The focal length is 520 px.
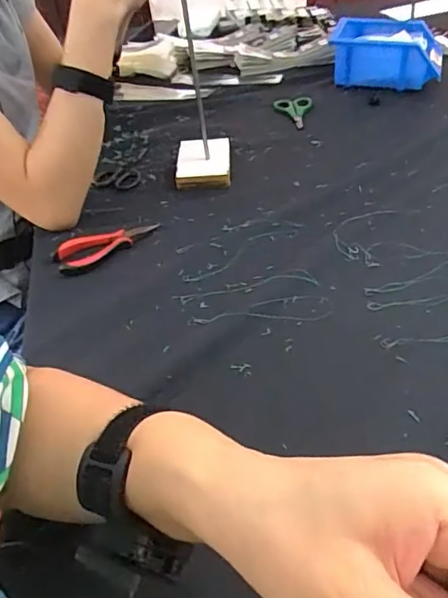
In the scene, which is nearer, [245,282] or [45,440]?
[45,440]

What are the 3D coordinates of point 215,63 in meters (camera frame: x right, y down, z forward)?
(-0.015, -0.440, 0.958)

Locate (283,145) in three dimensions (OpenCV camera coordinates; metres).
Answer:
(0.087, -0.223, 0.745)

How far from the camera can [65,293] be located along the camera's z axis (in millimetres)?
539

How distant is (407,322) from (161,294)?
24.3cm

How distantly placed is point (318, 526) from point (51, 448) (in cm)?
22.7

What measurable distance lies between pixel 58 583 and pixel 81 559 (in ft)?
0.067

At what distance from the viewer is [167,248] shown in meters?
0.588

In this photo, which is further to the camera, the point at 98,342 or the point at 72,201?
the point at 72,201

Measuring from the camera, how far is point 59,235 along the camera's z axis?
0.607 m

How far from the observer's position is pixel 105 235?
1.950 ft

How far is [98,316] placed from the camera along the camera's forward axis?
511mm

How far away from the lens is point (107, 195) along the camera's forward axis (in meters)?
0.670

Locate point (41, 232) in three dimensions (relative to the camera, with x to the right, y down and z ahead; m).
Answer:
(-0.211, -0.078, 0.613)

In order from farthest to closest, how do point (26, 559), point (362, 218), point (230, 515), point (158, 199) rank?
point (158, 199) > point (362, 218) > point (26, 559) > point (230, 515)

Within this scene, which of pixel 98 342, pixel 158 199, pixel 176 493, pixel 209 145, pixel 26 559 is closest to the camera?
pixel 176 493

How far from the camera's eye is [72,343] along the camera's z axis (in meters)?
0.485

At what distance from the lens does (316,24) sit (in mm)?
1052

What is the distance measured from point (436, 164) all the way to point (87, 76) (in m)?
0.444

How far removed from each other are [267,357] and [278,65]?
2.189 ft

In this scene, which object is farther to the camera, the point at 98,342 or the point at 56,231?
the point at 56,231

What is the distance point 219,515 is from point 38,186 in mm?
483

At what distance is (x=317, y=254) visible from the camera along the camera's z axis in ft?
1.816
